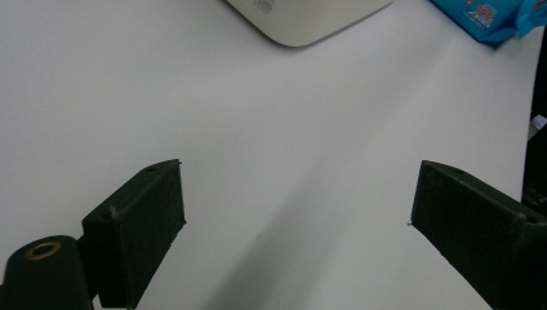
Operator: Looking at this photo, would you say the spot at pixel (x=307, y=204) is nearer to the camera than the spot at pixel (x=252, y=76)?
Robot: yep
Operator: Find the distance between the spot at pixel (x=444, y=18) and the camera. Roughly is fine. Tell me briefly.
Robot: Roughly 381 mm from the viewpoint.
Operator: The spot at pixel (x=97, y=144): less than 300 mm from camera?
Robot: yep
